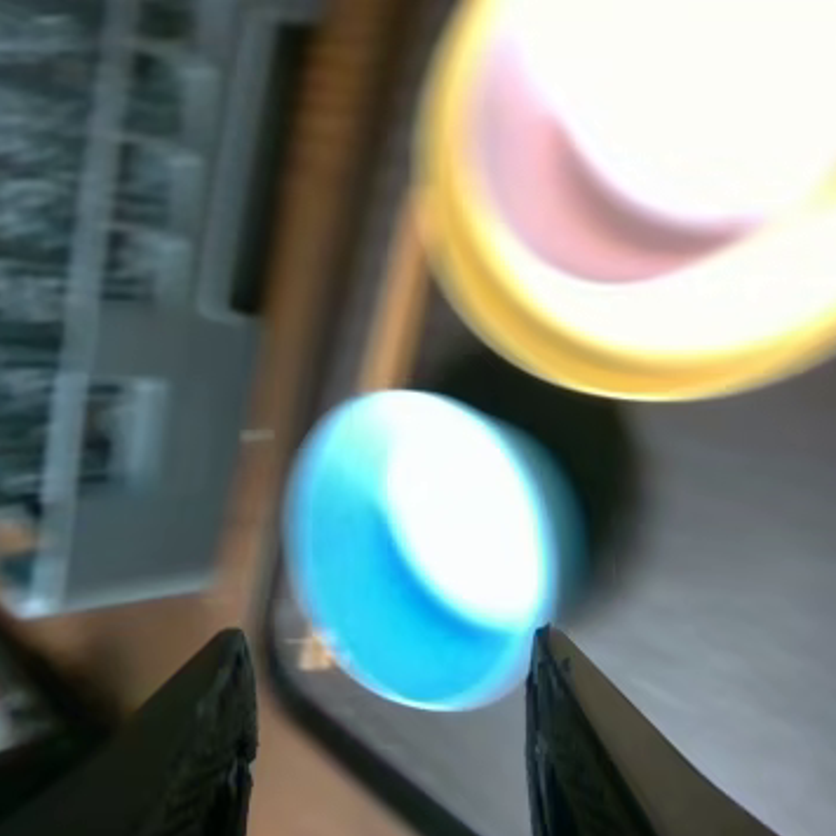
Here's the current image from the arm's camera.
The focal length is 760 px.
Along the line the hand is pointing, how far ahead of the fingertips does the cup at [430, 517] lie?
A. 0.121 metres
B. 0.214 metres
B
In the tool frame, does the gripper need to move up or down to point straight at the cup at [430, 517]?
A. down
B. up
A
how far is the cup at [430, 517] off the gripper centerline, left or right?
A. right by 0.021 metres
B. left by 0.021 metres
A
